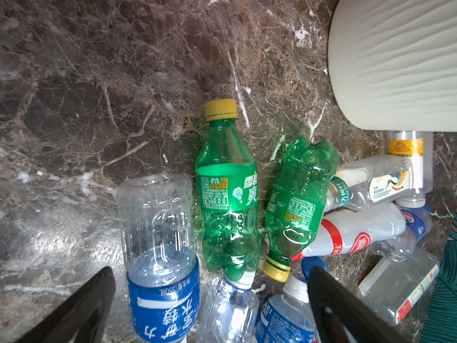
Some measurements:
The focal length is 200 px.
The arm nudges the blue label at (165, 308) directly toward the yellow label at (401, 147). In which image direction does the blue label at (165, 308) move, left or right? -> Right.
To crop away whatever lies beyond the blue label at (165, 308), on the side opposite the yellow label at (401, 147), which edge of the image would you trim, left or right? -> Left.
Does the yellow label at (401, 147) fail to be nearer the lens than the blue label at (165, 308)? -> Yes.
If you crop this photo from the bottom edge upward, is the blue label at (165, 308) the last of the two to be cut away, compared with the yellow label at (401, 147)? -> No.
